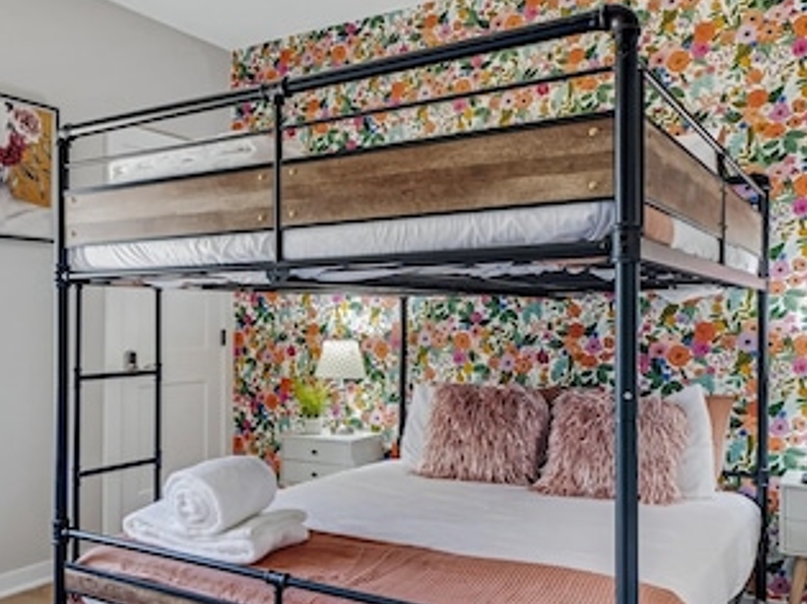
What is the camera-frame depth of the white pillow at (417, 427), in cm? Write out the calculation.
Edge pixels: (425, 383), (409, 469)
Actual span parallel to the image plane ≈ 37.0 cm
Span in pixels = √((425 - 409)² + (469 - 383)²) = 87 px
Focal length ≈ 850 px
Distance = focal length · actual span / span in pixels = 850 · 37.0 / 87 = 361.5 cm
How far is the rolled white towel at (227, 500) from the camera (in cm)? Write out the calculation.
Edge pixels: (170, 514), (273, 471)
Actual span parallel to the image plane ≈ 29.7 cm
Span in pixels = √((273 - 170)² + (514 - 471)²) = 112 px
Distance = focal length · actual span / span in pixels = 850 · 29.7 / 112 = 225.4 cm
